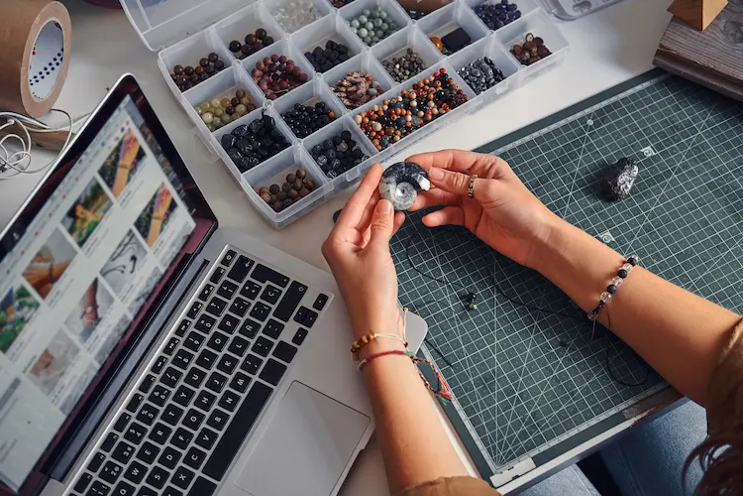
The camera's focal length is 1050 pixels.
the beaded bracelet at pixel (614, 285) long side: 2.6 inches
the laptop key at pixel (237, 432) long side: 3.3 inches
